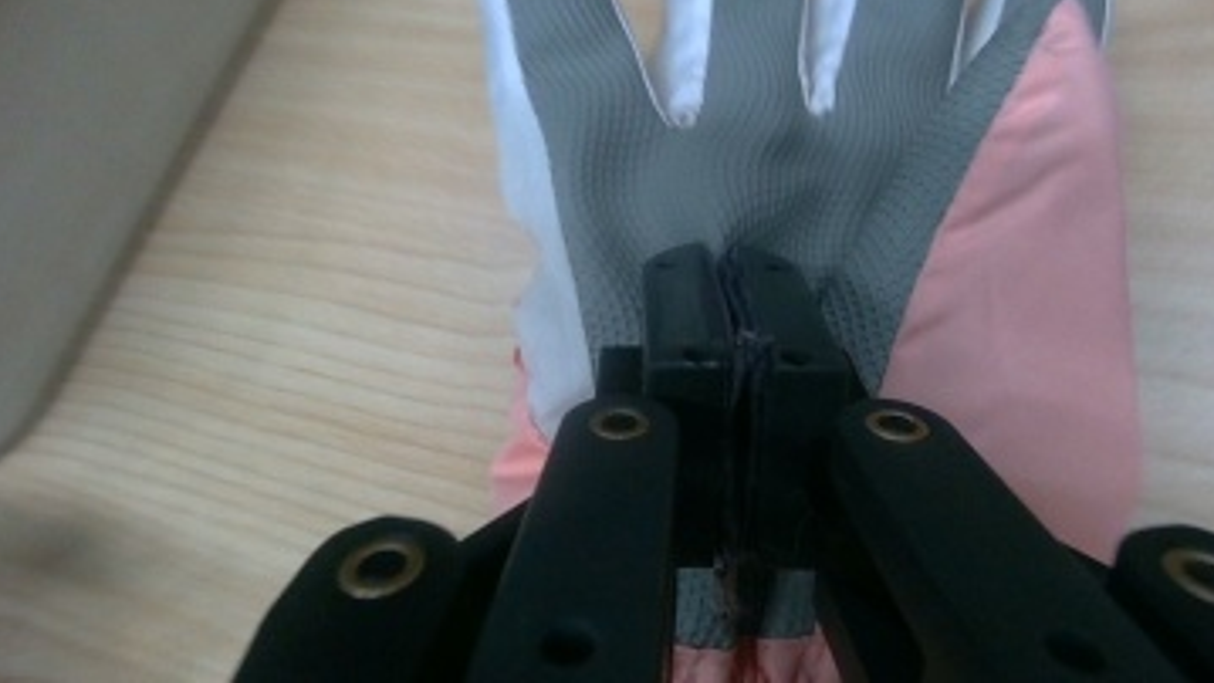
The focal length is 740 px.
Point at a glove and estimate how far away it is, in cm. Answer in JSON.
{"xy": [840, 133], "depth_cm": 17.0}
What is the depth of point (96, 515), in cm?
19.2
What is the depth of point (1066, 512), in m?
0.117
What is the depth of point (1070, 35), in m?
0.163
